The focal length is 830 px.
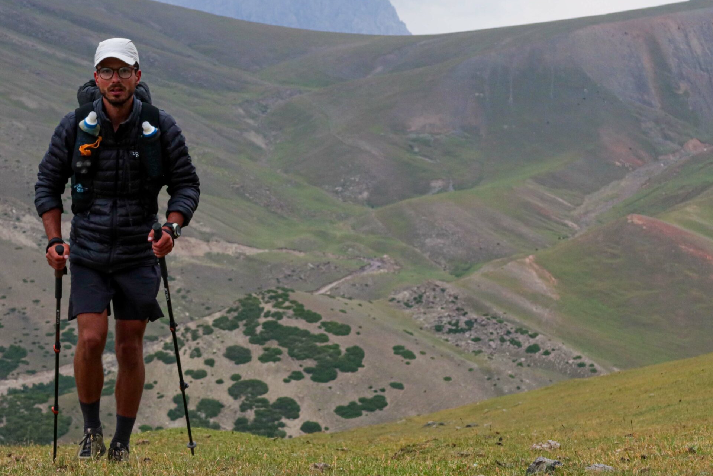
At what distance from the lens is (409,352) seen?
69703mm

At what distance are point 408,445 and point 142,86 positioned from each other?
36.2 feet

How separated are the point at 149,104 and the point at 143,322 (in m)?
2.47

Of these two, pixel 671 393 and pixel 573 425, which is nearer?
pixel 573 425

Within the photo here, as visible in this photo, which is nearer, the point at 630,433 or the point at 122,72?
the point at 122,72

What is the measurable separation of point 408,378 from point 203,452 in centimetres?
5209

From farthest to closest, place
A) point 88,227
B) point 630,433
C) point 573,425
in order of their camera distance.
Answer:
point 573,425 → point 630,433 → point 88,227

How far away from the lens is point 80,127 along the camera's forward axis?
8913 millimetres

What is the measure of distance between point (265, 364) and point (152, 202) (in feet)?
186

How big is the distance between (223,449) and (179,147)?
26.0ft

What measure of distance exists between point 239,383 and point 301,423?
612 centimetres

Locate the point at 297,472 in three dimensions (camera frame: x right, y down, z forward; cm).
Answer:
(-68, 271, 954)

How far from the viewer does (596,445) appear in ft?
52.7

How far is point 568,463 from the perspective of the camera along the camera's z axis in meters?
11.5

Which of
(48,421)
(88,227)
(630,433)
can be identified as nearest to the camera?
(88,227)

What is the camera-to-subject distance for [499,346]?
7712 centimetres

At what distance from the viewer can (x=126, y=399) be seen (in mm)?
9380

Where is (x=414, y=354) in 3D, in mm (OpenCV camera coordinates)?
(4937, 9848, 69869)

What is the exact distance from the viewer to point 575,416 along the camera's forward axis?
30.7m

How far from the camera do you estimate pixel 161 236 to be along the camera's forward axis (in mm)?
8857

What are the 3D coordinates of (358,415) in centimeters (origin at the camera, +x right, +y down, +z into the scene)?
(17, 1273, 5898)

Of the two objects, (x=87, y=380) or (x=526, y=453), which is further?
(x=526, y=453)

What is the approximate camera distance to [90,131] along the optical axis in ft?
29.1
